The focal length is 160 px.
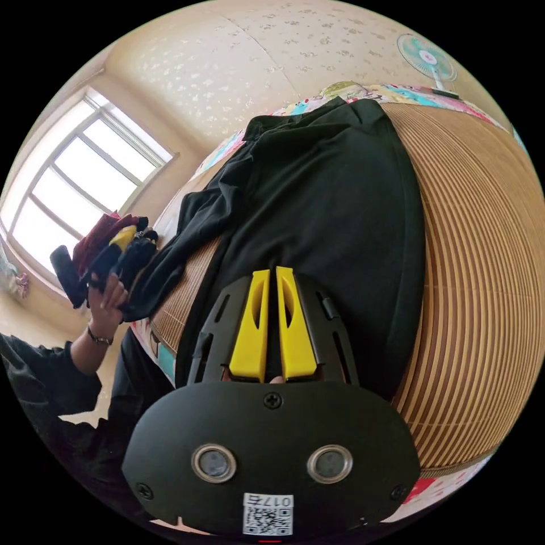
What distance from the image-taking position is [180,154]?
1638 millimetres

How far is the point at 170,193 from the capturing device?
5.477 ft

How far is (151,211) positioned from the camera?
60.65 inches

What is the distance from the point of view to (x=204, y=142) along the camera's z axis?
1.663 metres

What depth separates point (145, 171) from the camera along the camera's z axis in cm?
151.5

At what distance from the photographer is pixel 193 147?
172.1 centimetres
